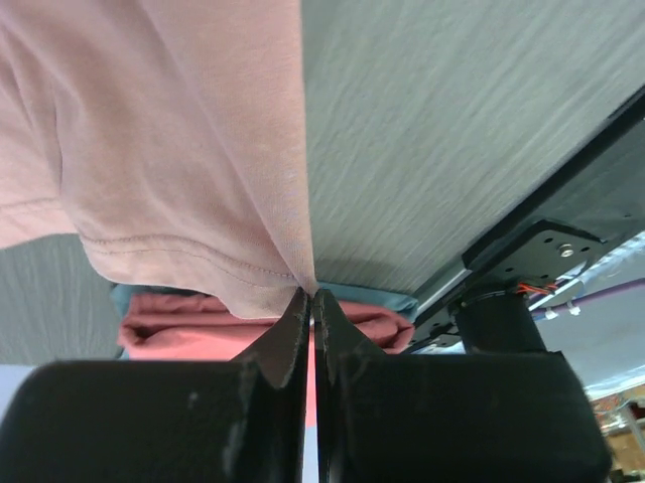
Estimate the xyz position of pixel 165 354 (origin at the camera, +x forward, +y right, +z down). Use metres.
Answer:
(0.259, -0.104, 0.073)

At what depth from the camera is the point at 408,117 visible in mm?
202

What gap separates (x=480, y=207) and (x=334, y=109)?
0.131 meters

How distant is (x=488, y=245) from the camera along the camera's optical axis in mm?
302

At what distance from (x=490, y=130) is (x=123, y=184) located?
0.192 meters

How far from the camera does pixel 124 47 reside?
152mm

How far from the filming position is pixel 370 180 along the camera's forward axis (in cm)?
23.6

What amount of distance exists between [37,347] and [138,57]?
33.8 centimetres

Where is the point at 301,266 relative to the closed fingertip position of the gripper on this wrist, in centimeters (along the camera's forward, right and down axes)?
(0.0, -0.5, -1.0)

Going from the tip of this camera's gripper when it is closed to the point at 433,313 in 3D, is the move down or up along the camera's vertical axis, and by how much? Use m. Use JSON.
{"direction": "down", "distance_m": 0.050}

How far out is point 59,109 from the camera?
0.168 m

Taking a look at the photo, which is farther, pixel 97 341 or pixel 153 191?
pixel 97 341

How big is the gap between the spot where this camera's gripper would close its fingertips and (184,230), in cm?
9.1

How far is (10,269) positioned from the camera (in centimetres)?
27.0

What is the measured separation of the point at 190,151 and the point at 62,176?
6.3 centimetres

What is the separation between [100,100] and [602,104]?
0.245 metres

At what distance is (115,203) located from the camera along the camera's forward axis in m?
0.195

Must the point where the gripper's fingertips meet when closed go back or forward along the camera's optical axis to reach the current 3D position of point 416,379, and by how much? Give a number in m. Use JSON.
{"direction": "back", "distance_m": 0.116}

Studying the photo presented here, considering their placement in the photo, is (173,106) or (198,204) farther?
(198,204)

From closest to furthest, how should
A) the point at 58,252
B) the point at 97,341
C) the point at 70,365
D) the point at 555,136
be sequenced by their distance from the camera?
1. the point at 70,365
2. the point at 555,136
3. the point at 58,252
4. the point at 97,341

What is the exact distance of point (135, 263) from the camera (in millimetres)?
216

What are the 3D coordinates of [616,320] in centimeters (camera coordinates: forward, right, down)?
(44.4, 33.3, 8.7)

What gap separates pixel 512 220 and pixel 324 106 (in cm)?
16.9

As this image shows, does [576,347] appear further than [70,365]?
Yes

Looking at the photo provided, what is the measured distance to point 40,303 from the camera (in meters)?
0.308

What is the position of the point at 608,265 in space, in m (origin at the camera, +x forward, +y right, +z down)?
(0.337, 0.245, 0.018)

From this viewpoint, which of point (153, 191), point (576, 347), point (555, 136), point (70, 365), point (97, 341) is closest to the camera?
point (70, 365)
